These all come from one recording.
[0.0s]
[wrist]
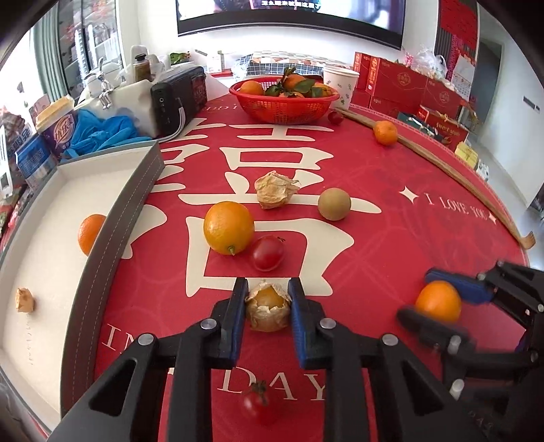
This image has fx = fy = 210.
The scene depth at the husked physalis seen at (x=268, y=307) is 9.8 centimeters.
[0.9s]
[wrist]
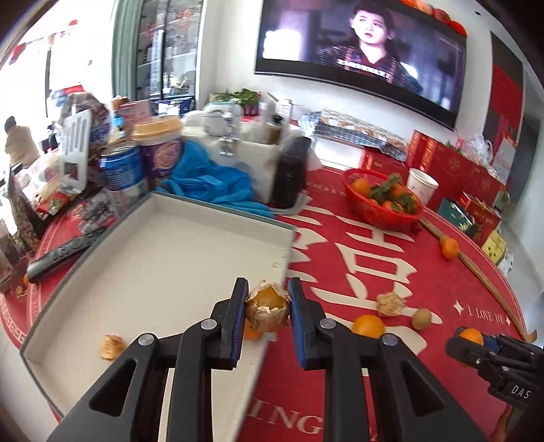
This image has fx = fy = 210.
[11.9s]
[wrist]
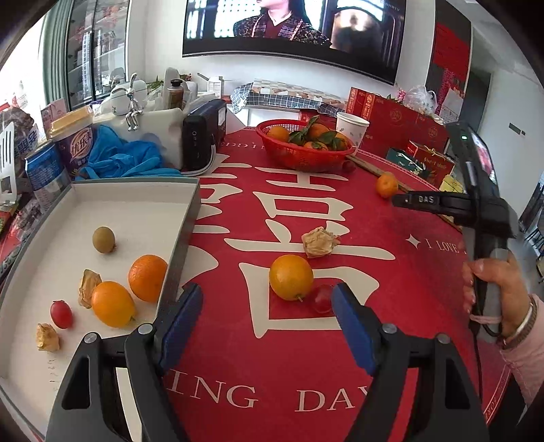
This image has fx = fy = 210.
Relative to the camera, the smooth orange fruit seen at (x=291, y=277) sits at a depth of 14.6 centimeters.
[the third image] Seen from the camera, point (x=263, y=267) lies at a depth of 18.5 centimeters.
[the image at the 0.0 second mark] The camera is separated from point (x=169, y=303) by 12.2 centimeters.
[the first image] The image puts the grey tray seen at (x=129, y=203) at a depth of 14.9 centimeters.
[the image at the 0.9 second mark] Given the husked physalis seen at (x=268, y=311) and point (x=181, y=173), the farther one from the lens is point (x=181, y=173).
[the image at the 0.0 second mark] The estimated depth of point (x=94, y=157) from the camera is 19.0 centimeters.
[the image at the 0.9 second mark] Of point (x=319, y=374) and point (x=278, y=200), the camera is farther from point (x=278, y=200).
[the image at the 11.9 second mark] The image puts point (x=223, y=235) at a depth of 20.8 centimeters.
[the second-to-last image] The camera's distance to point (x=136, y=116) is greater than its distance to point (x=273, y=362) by 9.3 centimeters.
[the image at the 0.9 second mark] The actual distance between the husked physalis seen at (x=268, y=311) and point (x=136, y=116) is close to 34.0 centimeters.
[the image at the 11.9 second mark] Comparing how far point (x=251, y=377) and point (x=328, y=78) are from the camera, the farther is point (x=328, y=78).
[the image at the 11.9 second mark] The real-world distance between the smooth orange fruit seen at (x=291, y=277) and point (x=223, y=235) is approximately 9.2 centimeters.
